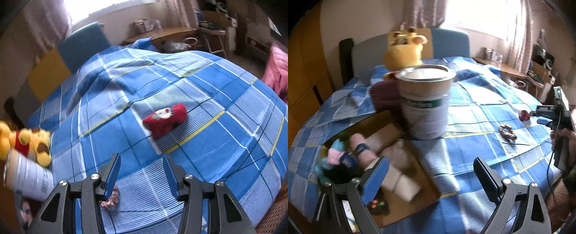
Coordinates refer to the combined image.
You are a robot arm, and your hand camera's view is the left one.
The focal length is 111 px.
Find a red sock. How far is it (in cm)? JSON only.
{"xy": [166, 118], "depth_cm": 18.1}
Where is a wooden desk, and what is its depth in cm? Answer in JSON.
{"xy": [162, 34], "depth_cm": 62.5}
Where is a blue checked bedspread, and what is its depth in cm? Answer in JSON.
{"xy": [207, 100], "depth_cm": 21.9}
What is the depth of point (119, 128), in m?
0.25
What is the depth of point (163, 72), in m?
0.33
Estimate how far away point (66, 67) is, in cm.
60.6
